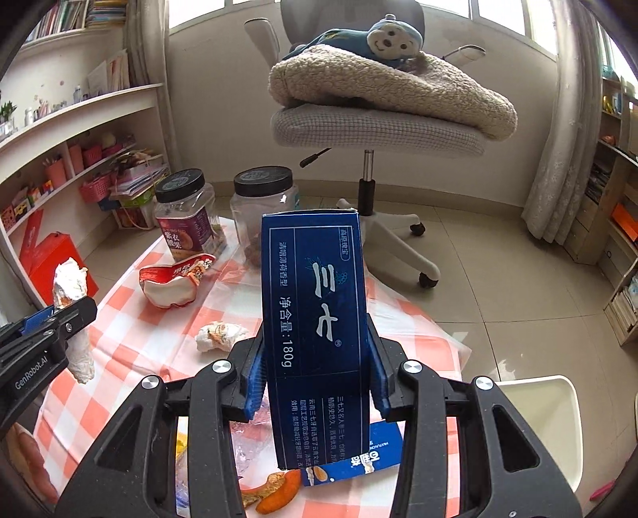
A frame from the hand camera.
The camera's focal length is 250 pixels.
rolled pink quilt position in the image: not in this picture
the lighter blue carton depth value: 18.1 centimeters
